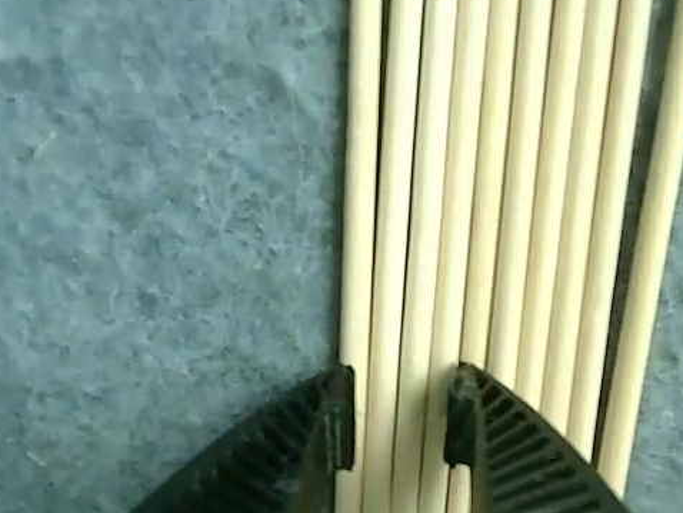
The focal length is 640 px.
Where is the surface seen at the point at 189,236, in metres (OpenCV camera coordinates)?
(-0.029, -0.004, 0.124)

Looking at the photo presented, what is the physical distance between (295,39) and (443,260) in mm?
49

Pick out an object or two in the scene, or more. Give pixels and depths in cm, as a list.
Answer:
- loose chopsticks (495, 136): 11.8 cm

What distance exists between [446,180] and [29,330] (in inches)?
3.28

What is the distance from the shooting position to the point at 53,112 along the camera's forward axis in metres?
0.12

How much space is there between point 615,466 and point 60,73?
12.9 cm

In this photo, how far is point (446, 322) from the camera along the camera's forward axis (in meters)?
0.12

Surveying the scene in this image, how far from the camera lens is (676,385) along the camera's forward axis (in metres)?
0.12

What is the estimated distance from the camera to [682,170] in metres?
0.12

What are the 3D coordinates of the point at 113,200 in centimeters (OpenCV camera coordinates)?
(-4.2, -1.0, 12.4)

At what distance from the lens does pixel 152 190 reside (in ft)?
0.41

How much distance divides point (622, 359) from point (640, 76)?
5.5 centimetres

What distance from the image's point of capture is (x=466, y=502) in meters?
0.13

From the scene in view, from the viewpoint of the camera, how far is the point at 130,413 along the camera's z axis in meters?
0.13

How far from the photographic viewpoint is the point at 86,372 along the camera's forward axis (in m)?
0.13
